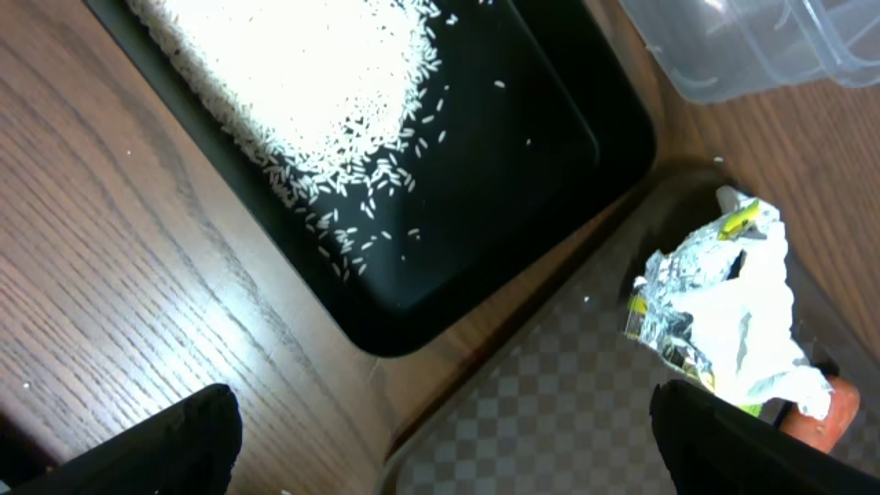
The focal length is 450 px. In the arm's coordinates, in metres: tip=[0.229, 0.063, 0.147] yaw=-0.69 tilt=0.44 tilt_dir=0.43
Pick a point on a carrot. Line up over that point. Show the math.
Carrot: pixel (820, 433)
Where the gripper would land: (384, 290)
Error right in the image: about 0.266 m
Error up in the image: about -0.090 m
Image right, in the arm's axes = (cos(yaw), sin(yaw)) = (cos(-0.69), sin(-0.69)) = (0.771, -0.637)
Image up, in the arm's axes = (-sin(yaw), cos(yaw)) = (0.637, 0.771)
Move = error right * image right + error up * image up = 0.266 * (0.771, -0.637) + (-0.090) * (0.637, 0.771) = (0.148, -0.239) m
New position = tip + move = (0.229, 0.063) + (0.148, -0.239) = (0.377, -0.176) m
Length of the move = sqrt(0.148^2 + (-0.239)^2) = 0.281 m
Already lined up (within 0.02 m)? 0.281 >= 0.02, so no
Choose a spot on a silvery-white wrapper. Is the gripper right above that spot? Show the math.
Silvery-white wrapper: pixel (717, 311)
Where the gripper would land: (384, 290)
Error right in the image: about 0.184 m
Error up in the image: about -0.010 m
Image right, in the arm's axes = (cos(yaw), sin(yaw)) = (cos(-0.69), sin(-0.69)) = (0.771, -0.637)
Image up, in the arm's axes = (-sin(yaw), cos(yaw)) = (0.637, 0.771)
Move = error right * image right + error up * image up = 0.184 * (0.771, -0.637) + (-0.010) * (0.637, 0.771) = (0.135, -0.125) m
New position = tip + move = (0.229, 0.063) + (0.135, -0.125) = (0.364, -0.062) m
Length of the move = sqrt(0.135^2 + (-0.125)^2) = 0.184 m
Lined up (within 0.02 m)? 0.184 >= 0.02, so no
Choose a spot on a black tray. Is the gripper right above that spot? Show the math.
Black tray: pixel (509, 193)
Where the gripper would land: (384, 290)
Error right in the image: about 0.069 m
Error up in the image: about 0.054 m
Image right, in the arm's axes = (cos(yaw), sin(yaw)) = (cos(-0.69), sin(-0.69)) = (0.771, -0.637)
Image up, in the arm's axes = (-sin(yaw), cos(yaw)) = (0.637, 0.771)
Move = error right * image right + error up * image up = 0.069 * (0.771, -0.637) + 0.054 * (0.637, 0.771) = (0.088, -0.002) m
New position = tip + move = (0.229, 0.063) + (0.088, -0.002) = (0.317, 0.061) m
Length of the move = sqrt(0.088^2 + (-0.002)^2) = 0.088 m
Lined up (within 0.02 m)? 0.088 >= 0.02, so no
